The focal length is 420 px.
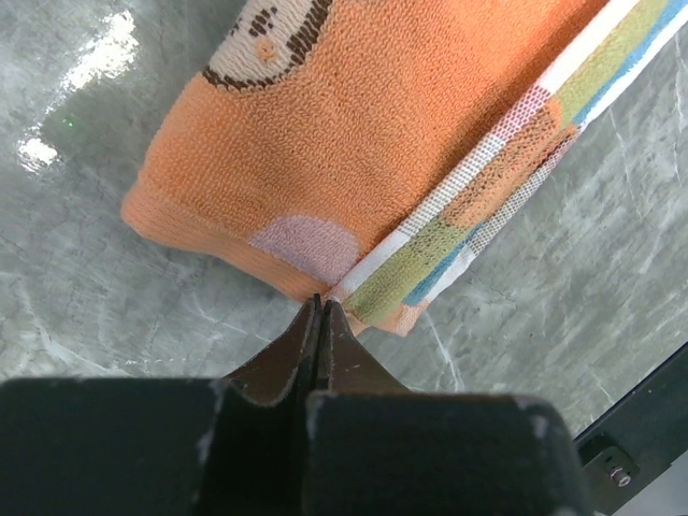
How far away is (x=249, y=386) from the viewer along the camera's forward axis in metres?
0.074

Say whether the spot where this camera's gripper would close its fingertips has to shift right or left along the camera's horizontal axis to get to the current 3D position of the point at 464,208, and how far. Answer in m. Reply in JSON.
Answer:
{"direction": "right", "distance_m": 0.047}

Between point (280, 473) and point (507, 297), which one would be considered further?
point (507, 297)

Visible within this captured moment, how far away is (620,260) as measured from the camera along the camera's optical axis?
0.206 metres

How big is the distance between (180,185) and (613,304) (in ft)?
0.725

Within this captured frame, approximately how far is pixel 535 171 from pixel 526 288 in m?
0.069

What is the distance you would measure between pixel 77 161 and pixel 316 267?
0.077 m

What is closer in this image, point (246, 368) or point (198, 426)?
point (198, 426)

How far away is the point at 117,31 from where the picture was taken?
0.105 m

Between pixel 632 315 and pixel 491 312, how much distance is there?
9.9cm

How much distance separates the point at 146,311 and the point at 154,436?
4.85 inches

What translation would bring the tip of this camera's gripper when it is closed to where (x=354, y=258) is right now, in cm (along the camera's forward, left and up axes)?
(-0.4, -1.0, 1.8)

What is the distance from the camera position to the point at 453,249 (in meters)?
0.151

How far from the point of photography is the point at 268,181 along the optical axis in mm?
119

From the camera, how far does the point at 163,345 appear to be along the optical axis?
0.151m

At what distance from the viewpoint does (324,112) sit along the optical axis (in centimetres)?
11.2

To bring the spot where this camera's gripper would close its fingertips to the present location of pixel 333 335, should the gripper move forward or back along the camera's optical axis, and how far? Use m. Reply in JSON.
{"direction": "back", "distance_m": 0.043}

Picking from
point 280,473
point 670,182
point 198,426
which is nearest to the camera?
point 198,426

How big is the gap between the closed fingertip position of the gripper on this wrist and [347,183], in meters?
0.047

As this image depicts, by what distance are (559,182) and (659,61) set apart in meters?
0.055

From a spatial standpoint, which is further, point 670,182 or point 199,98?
point 670,182

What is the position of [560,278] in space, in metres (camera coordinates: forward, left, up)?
(0.199, -0.104, -0.009)

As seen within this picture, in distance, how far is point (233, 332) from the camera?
0.157 m

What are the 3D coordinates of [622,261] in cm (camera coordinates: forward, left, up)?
(20.7, -13.9, -0.1)

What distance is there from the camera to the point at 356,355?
0.311ft

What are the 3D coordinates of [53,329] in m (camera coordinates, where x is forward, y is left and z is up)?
(0.136, 0.094, -0.022)

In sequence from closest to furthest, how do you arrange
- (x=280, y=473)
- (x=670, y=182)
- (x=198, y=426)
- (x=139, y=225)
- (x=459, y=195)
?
1. (x=198, y=426)
2. (x=280, y=473)
3. (x=139, y=225)
4. (x=459, y=195)
5. (x=670, y=182)
